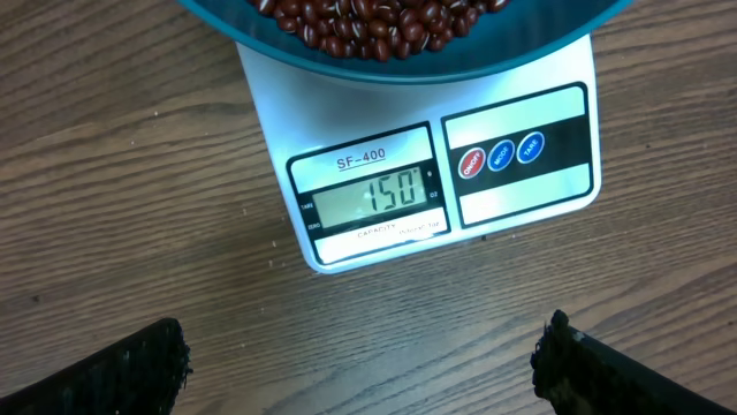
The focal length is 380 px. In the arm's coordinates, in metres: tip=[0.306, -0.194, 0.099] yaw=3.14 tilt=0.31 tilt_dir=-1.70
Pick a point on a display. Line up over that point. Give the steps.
Display: at (385, 194)
Where the gripper would land: (361, 248)
Offset right in the picture ~ 0.011 m
Offset up in the picture ~ 0.027 m
Picture right, in the arm's axes = (cos(yaw), sin(yaw)) = (cos(3.14), sin(3.14)) = (-1.000, 0.002)
Picture up, in the arm's axes = (-sin(yaw), cos(yaw)) = (-0.002, -1.000)
Move = offset right * picture right + offset up * picture up = 0.011 * (-1.000, 0.002) + 0.027 * (-0.002, -1.000) = (-0.011, -0.027) m
New position = tip + move = (0.306, -0.194) + (-0.011, -0.027) = (0.295, -0.221) m
Distance to move = sqrt((-0.011)**2 + (-0.027)**2) = 0.029 m
Lined up to begin with (within 0.02 m)? 0.029 >= 0.02, so no
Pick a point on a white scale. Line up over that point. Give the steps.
White scale: at (420, 166)
Where the gripper would land: (361, 248)
Offset right in the picture ~ 0.028 m
Offset up in the picture ~ 0.041 m
Picture right, in the arm's axes = (cos(yaw), sin(yaw)) = (cos(3.14), sin(3.14)) = (-1.000, 0.002)
Picture up, in the arm's axes = (-sin(yaw), cos(yaw)) = (-0.002, -1.000)
Move = offset right * picture right + offset up * picture up = 0.028 * (-1.000, 0.002) + 0.041 * (-0.002, -1.000) = (-0.028, -0.041) m
New position = tip + move = (0.306, -0.194) + (-0.028, -0.041) = (0.278, -0.235) m
Distance to move = sqrt((-0.028)**2 + (-0.041)**2) = 0.050 m
Lined up to begin with (within 0.02 m)? 0.050 >= 0.02, so no
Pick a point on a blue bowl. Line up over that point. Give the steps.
Blue bowl: at (536, 27)
Where the gripper would land: (361, 248)
Offset right in the picture ~ 0.050 m
Offset up in the picture ~ 0.084 m
Picture right, in the arm's axes = (cos(yaw), sin(yaw)) = (cos(3.14), sin(3.14)) = (-1.000, 0.002)
Picture up, in the arm's axes = (-sin(yaw), cos(yaw)) = (-0.002, -1.000)
Move = offset right * picture right + offset up * picture up = 0.050 * (-1.000, 0.002) + 0.084 * (-0.002, -1.000) = (-0.050, -0.084) m
New position = tip + move = (0.306, -0.194) + (-0.050, -0.084) = (0.256, -0.278) m
Distance to move = sqrt((-0.050)**2 + (-0.084)**2) = 0.098 m
Lined up to begin with (within 0.02 m)? 0.098 >= 0.02, so no
